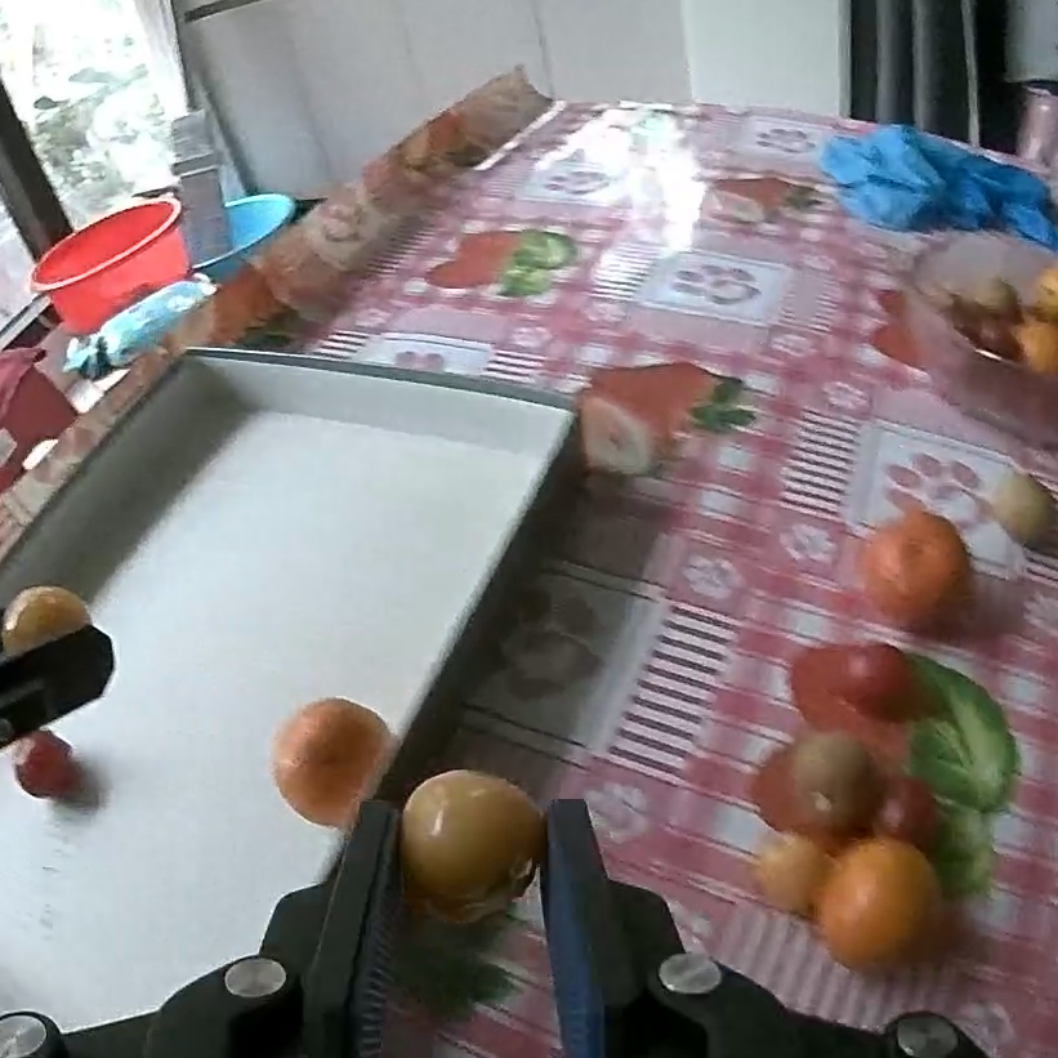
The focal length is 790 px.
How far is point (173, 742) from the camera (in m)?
0.269
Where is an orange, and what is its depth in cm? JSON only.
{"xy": [883, 902], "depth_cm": 16.8}
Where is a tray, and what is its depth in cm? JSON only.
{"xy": [289, 530], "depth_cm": 32.1}
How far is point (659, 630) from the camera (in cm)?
26.3
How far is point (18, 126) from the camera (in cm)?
123.5
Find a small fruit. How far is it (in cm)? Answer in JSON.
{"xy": [325, 750], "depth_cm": 22.1}
